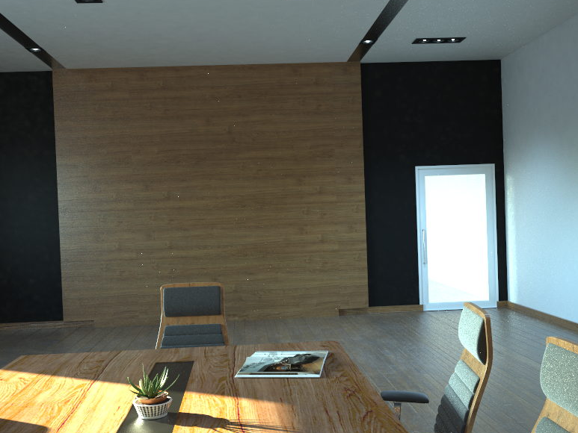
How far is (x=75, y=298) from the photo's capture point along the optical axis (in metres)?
9.43

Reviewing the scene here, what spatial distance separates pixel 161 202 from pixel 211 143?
112cm

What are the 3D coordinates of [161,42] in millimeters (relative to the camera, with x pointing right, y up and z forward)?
(-1590, 2159, 8239)

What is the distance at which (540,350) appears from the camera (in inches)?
275

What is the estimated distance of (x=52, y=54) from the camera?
859 centimetres

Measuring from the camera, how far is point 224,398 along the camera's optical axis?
268cm

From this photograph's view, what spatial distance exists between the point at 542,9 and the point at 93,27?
16.5 ft

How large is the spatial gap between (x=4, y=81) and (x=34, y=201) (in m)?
1.78

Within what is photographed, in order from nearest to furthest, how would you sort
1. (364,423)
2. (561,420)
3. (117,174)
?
(561,420)
(364,423)
(117,174)

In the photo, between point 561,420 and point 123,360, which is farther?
point 123,360

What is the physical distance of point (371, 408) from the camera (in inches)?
97.3

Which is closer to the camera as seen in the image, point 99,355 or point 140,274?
point 99,355

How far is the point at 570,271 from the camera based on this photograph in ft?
26.6

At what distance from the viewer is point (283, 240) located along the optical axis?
9657mm

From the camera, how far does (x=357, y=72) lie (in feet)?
31.9

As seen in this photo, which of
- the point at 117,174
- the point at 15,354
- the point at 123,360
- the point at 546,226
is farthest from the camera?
the point at 117,174

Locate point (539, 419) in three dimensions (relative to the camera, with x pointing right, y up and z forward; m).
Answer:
(0.81, -0.66, 2.15)

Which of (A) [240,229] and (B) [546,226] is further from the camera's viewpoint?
(A) [240,229]

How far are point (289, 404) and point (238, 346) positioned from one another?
3.97 feet

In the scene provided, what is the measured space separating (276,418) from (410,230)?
7748mm

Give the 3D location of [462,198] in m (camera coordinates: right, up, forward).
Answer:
(2.59, 0.27, 9.98)

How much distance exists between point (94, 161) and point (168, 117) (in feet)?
4.05

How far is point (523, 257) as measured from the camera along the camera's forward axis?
9402 mm
